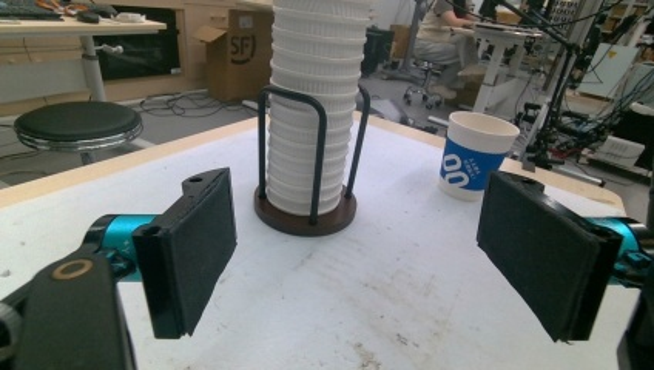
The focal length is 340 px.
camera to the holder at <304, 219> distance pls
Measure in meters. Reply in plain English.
The range from the camera to the holder at <304, 219> is 0.316m.
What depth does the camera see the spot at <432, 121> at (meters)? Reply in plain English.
The depth of the spot at <432, 121> is 2.807m.
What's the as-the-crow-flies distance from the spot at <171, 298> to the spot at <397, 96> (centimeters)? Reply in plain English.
As the crow flies, the spot at <171, 298> to the spot at <397, 96> is 346.8cm.
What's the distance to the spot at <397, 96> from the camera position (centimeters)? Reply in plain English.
Along the camera's viewing axis, the spot at <397, 96> is 333.6cm out.
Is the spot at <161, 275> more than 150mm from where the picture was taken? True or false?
False.
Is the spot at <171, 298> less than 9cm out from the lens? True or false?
True.
